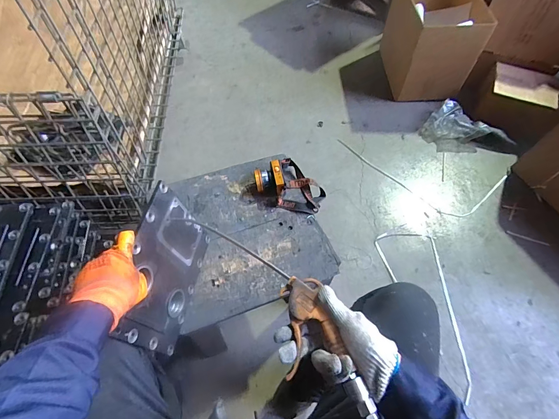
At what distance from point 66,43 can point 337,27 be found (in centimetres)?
137.9

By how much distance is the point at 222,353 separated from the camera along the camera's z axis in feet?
2.673

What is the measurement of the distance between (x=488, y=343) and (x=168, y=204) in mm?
881

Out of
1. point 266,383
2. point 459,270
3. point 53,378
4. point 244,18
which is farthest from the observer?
point 244,18

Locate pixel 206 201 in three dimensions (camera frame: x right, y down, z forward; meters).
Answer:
(-0.175, -0.019, 0.753)

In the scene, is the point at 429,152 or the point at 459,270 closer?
the point at 459,270

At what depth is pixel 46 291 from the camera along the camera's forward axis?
59.9cm

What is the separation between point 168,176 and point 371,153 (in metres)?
0.758

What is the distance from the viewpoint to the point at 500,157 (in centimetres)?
110.8

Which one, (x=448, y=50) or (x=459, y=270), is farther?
(x=448, y=50)

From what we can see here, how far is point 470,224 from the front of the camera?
1022 millimetres

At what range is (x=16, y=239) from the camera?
593mm

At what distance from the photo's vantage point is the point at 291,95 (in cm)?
134.7

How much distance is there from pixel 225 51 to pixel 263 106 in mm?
427

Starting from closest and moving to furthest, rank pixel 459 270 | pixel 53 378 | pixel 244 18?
pixel 53 378 → pixel 459 270 → pixel 244 18

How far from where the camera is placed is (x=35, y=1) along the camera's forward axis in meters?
0.516

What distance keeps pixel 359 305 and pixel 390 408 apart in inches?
8.79

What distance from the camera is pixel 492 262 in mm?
941

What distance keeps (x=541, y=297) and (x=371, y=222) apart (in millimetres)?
497

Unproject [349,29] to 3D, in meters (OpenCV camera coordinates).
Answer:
(0.350, -0.901, 1.590)

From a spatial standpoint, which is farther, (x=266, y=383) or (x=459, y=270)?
(x=459, y=270)

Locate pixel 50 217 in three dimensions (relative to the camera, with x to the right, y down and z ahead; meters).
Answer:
(-0.472, 0.016, 0.654)

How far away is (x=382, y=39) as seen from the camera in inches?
57.89
